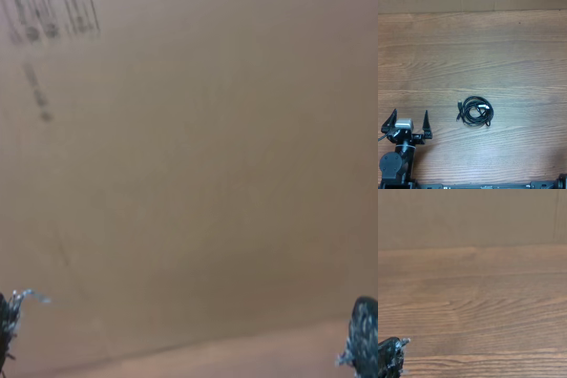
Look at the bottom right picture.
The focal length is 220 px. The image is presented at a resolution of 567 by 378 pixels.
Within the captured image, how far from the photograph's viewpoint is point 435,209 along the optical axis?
1.935 ft

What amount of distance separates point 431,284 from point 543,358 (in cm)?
28.1

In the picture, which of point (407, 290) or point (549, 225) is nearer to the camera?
point (407, 290)

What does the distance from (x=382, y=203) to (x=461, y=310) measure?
15.24 inches

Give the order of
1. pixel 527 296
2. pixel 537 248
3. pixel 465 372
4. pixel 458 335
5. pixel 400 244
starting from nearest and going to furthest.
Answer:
pixel 465 372, pixel 458 335, pixel 527 296, pixel 537 248, pixel 400 244

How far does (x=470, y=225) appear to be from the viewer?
600 millimetres

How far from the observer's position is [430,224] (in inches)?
24.08

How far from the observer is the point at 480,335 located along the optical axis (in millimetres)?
336

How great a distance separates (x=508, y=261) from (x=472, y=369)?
0.999 ft

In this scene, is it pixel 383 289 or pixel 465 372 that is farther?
pixel 383 289

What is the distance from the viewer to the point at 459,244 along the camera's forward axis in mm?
634

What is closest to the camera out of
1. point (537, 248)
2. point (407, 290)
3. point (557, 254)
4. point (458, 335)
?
point (458, 335)

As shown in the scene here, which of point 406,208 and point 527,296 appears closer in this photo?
point 527,296

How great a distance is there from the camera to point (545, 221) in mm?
567

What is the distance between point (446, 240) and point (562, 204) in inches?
13.07

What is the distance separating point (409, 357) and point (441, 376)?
59 mm

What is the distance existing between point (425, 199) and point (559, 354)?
0.49m

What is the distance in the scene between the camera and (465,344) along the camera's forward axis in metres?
0.33

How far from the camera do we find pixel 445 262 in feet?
1.84

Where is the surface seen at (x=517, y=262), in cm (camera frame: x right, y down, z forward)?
(11.1, -5.0, 51.7)

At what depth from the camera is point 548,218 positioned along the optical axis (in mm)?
561

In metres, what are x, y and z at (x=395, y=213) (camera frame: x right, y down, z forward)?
(-0.201, -0.187, 0.608)

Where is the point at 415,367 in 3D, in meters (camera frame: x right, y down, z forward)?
(-0.072, 0.110, 0.306)
